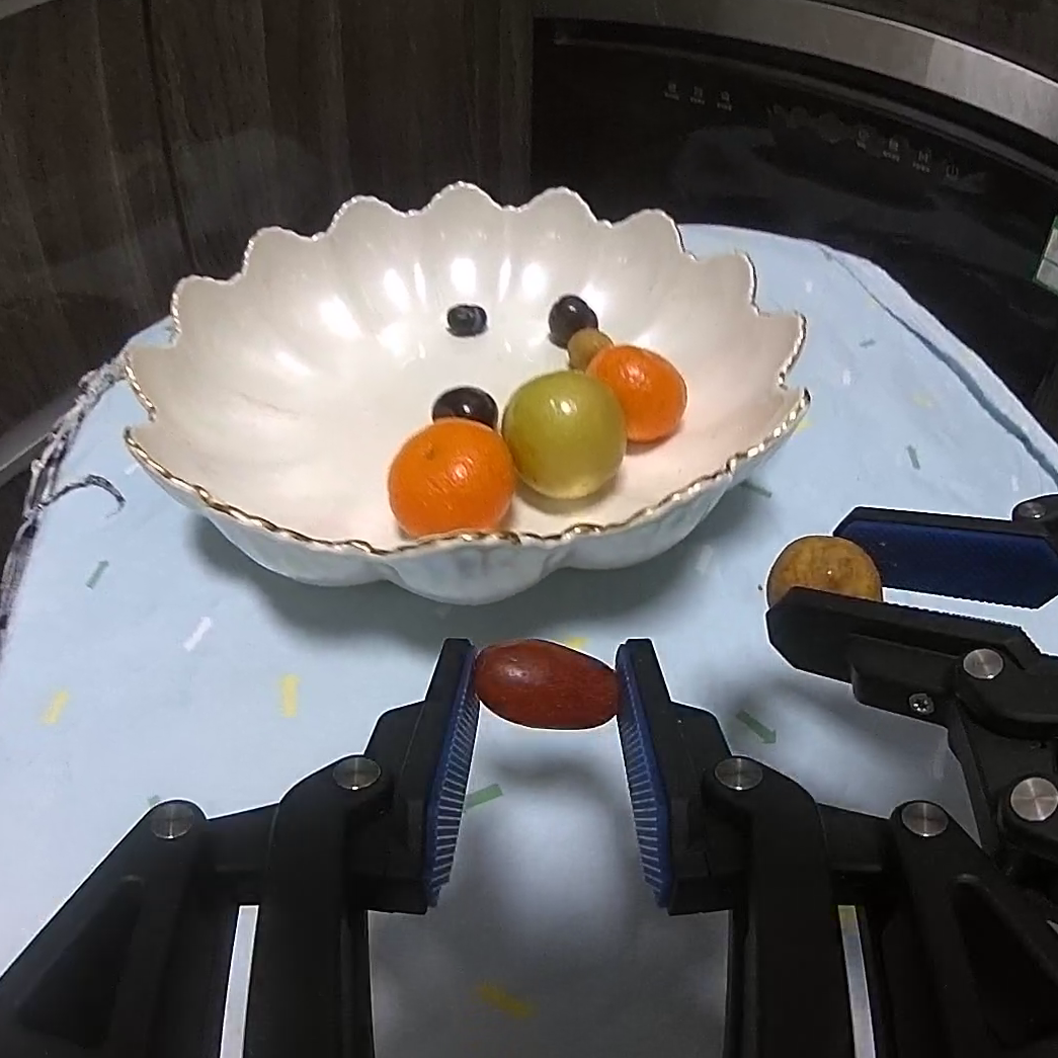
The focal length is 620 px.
The green fruit has a width of 44 mm.
Ranking the light blue cloth and the white scalloped bowl by depth, the farther comes out as the white scalloped bowl.
The white scalloped bowl seen at (299,370) lies at a distance from the green fruit seen at (563,425) of about 158 mm.
